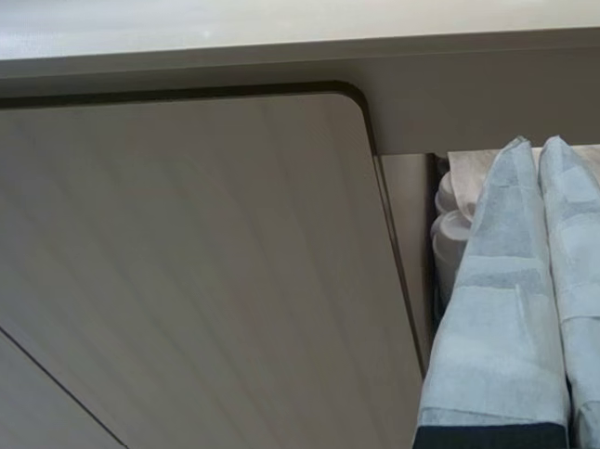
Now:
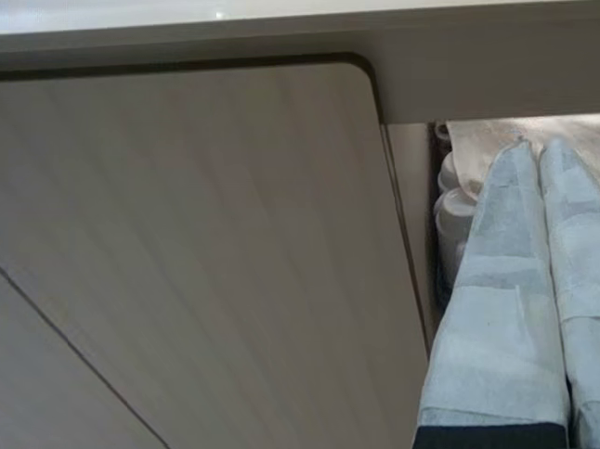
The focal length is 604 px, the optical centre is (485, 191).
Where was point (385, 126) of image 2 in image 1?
[379, 157]
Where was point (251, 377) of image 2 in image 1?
[239, 407]
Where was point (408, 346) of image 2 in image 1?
[404, 377]
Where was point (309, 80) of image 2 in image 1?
[296, 110]
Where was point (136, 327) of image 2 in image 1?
[118, 358]
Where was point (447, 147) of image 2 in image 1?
[444, 165]
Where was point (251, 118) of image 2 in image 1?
[234, 149]
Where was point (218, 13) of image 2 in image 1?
[203, 39]
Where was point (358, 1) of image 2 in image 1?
[348, 27]
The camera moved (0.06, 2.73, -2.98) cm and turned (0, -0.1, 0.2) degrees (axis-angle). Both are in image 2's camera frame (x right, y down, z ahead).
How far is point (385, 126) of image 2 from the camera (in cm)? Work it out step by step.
In image 1: (379, 157)
Lens distortion: small
Corrected for the turn = (379, 157) rotated by (0, 0.1, -0.2) degrees = (380, 157)
Parallax in y = 157 - 126 = 31 px
Pixels from centre = 157 - 191 = -34 px
Depth = (focal length × move down - pixels from centre × move ahead) / parallax = (604 × 2.73 - (-34) × (-2.98)) / 31 = (1648.92 - 101.32) / 31 = 1547.6 / 31 = 49.9 cm
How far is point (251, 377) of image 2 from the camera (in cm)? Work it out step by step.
In image 1: (239, 407)
Lens distortion: small
Corrected for the turn = (239, 407) rotated by (0, 0.1, -0.2) degrees = (241, 408)
Parallax in y = 408 - 377 = 31 px
Pixels from centre = 408 - 191 = 217 px
Depth = (focal length × move down - pixels from centre × move ahead) / parallax = (604 × 2.73 - 217 × (-2.98)) / 31 = (1648.92 - (-646.66)) / 31 = 2295.58 / 31 = 74.1 cm
